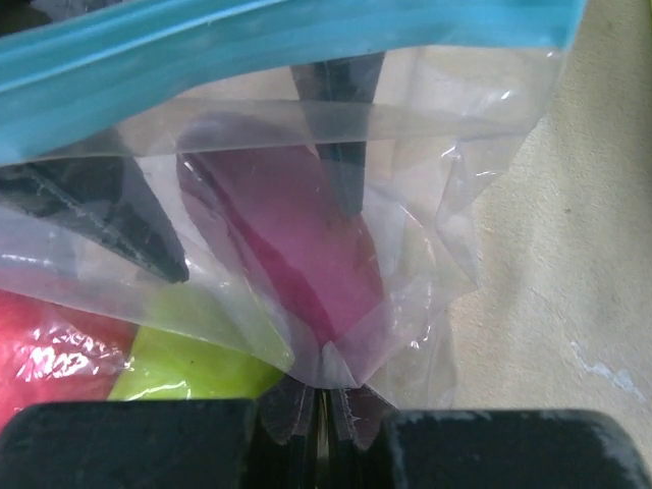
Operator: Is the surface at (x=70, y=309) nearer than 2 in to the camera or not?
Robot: Nope.
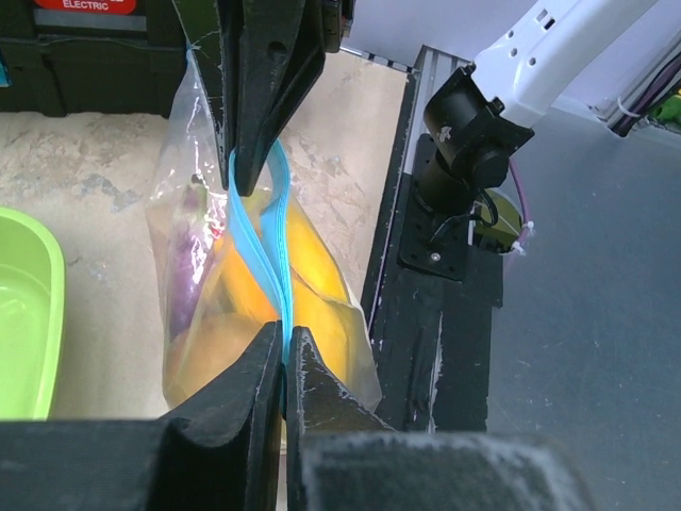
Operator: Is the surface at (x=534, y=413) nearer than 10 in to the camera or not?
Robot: Nope.
